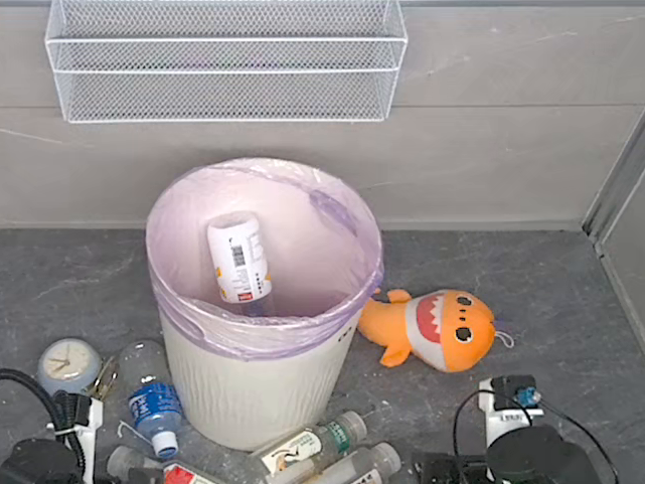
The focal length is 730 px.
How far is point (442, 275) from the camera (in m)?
1.181
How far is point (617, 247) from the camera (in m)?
1.235
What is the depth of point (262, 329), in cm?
73.0
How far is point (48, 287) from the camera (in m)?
1.151
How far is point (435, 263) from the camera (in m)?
1.186
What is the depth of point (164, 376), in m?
0.950
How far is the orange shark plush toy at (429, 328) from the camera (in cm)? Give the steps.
Actual size ~ 11.2 cm
Edges: (429, 289), (429, 368)
Apparent size = 368 - 289 = 79 px
Distance from the camera = focal length * actual size / apparent size = 730 * 11.2 / 79 = 103.5 cm
